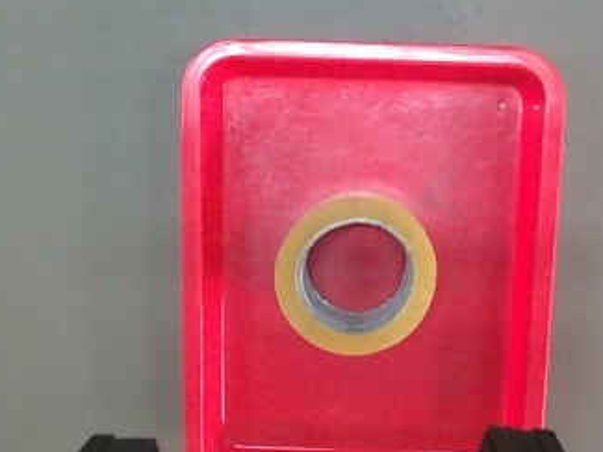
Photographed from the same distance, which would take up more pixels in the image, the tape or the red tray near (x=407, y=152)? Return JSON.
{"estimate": "the red tray"}
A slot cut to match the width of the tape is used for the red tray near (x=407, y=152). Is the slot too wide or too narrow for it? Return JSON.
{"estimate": "too narrow"}
